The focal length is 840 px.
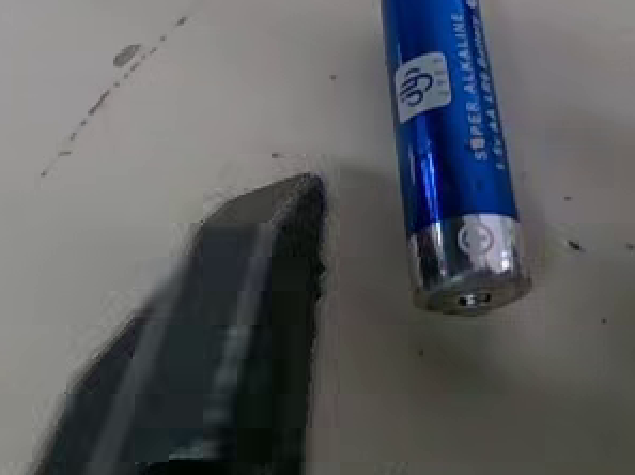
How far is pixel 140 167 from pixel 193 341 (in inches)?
2.20

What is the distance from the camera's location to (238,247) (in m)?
0.07

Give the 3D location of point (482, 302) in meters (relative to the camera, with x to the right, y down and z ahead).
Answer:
(0.019, 0.008, 0.098)

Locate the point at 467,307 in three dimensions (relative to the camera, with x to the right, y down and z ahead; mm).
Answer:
(18, 8, 99)

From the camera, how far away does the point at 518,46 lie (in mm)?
116

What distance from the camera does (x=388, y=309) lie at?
10.4 centimetres

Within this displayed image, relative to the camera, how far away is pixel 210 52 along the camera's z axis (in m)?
0.12

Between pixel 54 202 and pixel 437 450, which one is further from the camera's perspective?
pixel 54 202

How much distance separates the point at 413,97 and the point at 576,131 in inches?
0.92

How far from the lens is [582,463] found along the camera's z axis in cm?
8.8

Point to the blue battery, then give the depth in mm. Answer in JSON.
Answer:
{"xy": [450, 129], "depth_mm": 101}

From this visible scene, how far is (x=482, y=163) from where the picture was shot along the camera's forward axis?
3.91 inches

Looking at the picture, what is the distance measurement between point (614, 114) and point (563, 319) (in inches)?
1.19

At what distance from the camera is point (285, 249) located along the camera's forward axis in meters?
0.08

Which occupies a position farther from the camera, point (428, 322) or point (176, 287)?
point (428, 322)

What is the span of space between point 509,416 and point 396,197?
0.03 meters

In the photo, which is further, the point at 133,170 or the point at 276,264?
the point at 133,170

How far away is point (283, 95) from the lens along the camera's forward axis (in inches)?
4.68
